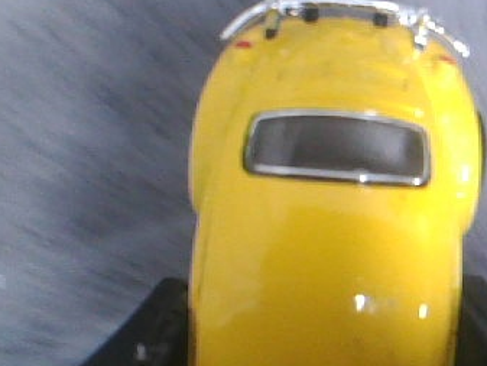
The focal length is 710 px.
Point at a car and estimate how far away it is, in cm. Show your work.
Pixel: (325, 281)
Endpoints: (193, 263), (461, 280)
Apparent span = √((461 - 193)² + (280 - 263)²) = 269 px
Real span ≈ 3.7 cm
Depth = focal length · real span / apparent span = 710 · 3.7 / 269 = 9.8 cm
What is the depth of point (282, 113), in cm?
10.0
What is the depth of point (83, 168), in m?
0.170
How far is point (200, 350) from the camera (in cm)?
9.3
